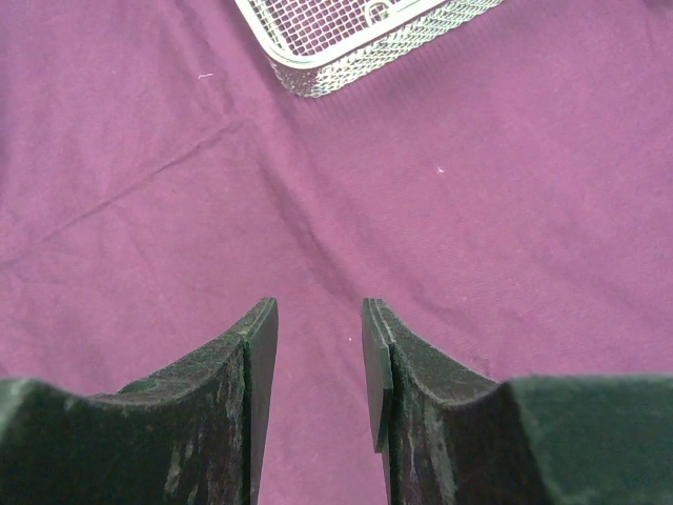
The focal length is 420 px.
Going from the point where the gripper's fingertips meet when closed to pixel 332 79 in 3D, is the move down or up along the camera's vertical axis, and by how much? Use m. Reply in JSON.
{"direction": "up", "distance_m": 0.126}

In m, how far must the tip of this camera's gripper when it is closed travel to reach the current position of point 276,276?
0.138

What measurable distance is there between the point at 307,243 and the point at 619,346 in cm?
22.6

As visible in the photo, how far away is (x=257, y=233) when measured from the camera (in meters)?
0.283

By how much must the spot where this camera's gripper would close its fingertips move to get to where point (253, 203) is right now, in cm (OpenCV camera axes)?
(-5.1, -5.3, 13.4)

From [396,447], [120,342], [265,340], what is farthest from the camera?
[120,342]

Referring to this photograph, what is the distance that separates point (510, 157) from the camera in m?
0.284

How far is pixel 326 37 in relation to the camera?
0.286 meters

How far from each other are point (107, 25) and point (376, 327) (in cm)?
30.3

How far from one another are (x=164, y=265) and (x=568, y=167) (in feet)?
0.940

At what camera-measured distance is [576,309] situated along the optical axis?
0.282m

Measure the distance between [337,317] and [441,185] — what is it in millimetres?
115

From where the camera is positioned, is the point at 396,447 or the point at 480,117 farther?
the point at 480,117

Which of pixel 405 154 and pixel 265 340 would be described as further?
pixel 405 154

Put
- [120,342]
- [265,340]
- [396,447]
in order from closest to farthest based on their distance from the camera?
1. [396,447]
2. [265,340]
3. [120,342]

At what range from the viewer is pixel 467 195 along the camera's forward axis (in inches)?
11.17

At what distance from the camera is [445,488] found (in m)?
0.056

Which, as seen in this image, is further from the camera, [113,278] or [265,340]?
[113,278]

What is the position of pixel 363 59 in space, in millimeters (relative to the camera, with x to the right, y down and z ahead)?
(15, -117, 247)

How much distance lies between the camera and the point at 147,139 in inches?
11.19

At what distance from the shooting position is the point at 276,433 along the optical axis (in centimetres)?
28.0

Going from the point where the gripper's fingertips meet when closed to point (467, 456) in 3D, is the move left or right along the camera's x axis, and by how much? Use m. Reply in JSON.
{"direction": "right", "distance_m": 0.022}

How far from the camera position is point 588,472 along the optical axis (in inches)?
1.18

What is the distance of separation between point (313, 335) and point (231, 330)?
0.174 metres

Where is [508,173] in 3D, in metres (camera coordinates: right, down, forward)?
(0.117, -0.056, 0.284)

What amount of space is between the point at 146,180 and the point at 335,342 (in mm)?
171

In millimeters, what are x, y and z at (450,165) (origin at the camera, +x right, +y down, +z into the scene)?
(77, -61, 284)
